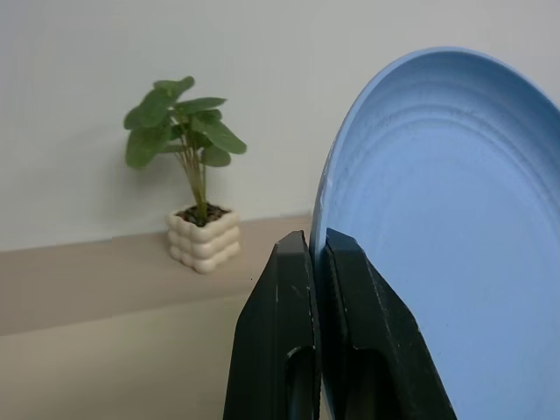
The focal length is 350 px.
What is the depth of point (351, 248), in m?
0.081
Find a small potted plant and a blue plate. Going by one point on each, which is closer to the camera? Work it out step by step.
Small potted plant: at (166, 124), depth ≈ 43.3 cm
Blue plate: at (440, 178), depth ≈ 15.0 cm
Compare the depths: 15.0 < 43.3
Answer: blue plate
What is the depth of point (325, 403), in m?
0.075
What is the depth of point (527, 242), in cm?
17.0
